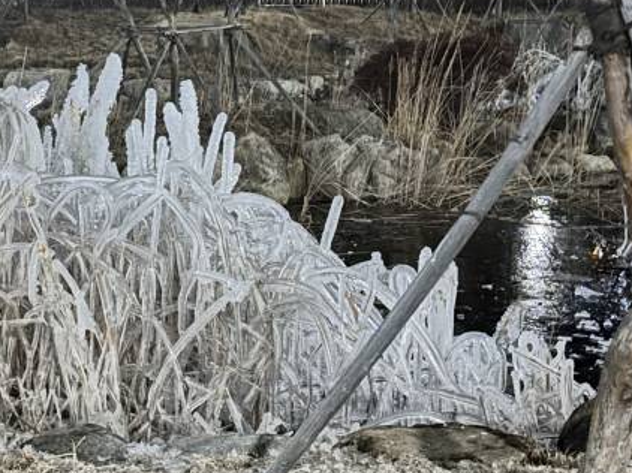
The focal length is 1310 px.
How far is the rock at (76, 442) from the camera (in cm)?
381.9
